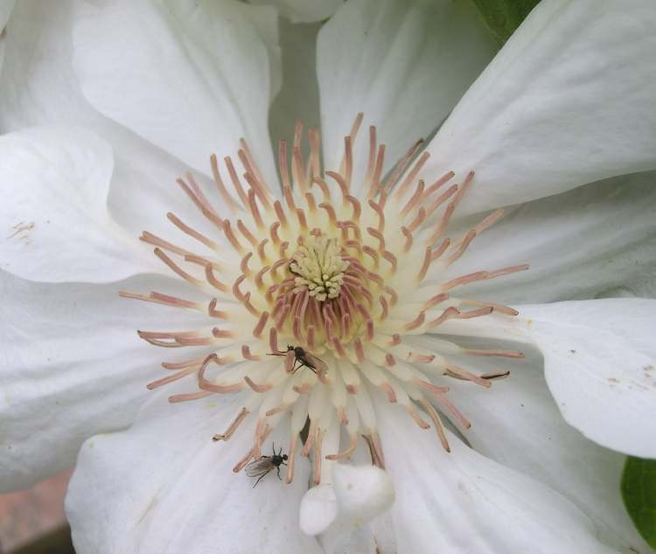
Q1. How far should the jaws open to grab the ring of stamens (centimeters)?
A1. About 4.6 centimetres.

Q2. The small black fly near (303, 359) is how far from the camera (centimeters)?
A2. About 15.9 centimetres.

